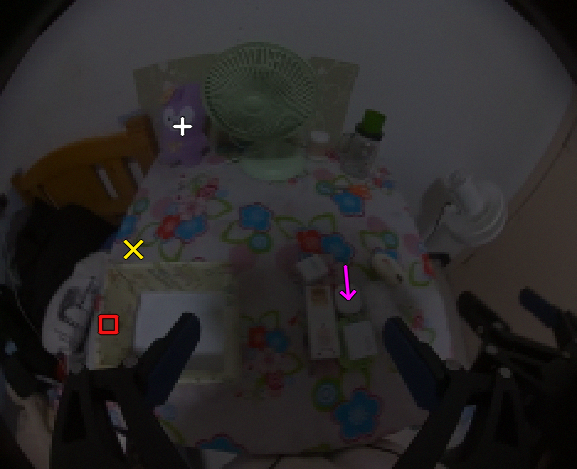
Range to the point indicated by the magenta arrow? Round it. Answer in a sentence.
From the lens, the point indicated by the magenta arrow is about 0.36m away.
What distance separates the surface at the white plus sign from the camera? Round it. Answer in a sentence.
The depth of the surface at the white plus sign is 0.44m.
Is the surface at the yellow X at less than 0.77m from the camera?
yes
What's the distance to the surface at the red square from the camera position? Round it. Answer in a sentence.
The surface at the red square sits 0.22m from the camera.
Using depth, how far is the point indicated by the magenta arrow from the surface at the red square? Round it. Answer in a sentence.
The Euclidean distance from the point indicated by the magenta arrow to the surface at the red square measures 0.38m.
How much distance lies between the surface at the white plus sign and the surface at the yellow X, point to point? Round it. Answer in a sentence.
The direct distance between the surface at the white plus sign and the surface at the yellow X works out to 0.31m.
